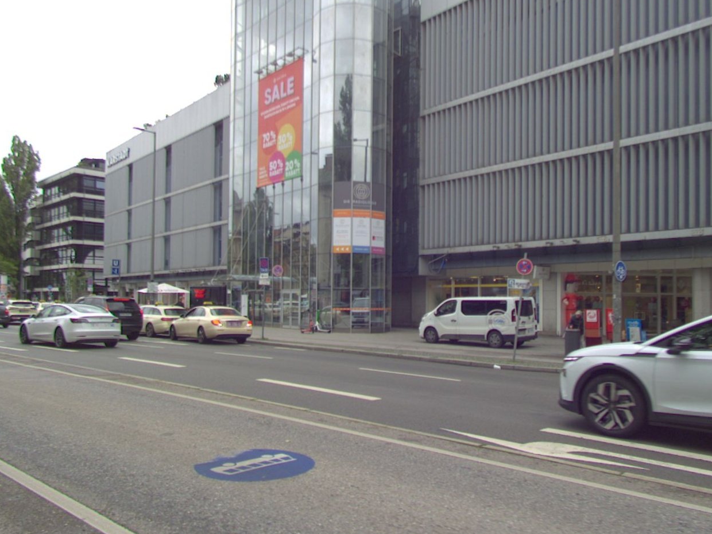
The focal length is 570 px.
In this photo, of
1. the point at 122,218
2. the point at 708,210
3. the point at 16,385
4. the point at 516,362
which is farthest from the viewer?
the point at 122,218

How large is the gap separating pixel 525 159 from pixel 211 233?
109 feet

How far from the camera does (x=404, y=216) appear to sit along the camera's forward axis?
35.2 metres

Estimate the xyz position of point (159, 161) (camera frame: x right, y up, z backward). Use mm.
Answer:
(-21368, 11079, -62667)

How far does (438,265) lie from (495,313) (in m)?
11.3

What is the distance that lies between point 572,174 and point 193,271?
1521 inches

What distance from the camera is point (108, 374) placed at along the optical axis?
1013 centimetres

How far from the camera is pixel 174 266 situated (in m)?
58.8

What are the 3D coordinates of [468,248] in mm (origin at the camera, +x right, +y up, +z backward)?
(5963, 920, -30408)

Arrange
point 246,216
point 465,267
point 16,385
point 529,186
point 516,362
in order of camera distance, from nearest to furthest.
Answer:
point 16,385 → point 516,362 → point 529,186 → point 465,267 → point 246,216

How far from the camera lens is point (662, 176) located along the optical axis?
2326cm

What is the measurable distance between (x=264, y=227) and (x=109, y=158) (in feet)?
151

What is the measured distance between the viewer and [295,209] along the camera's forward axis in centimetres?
3345

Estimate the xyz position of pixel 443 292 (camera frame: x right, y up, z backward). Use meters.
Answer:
(5.42, -1.57, -35.53)

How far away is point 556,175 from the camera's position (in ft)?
90.6

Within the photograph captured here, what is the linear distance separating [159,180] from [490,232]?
43.6m

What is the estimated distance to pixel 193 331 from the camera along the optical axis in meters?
22.5

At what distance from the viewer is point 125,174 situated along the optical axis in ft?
232

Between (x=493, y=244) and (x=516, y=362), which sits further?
(x=493, y=244)

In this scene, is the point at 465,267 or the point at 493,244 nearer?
the point at 493,244

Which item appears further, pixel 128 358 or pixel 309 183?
pixel 309 183

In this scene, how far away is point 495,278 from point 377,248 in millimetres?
9715

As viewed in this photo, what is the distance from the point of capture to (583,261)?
2645cm
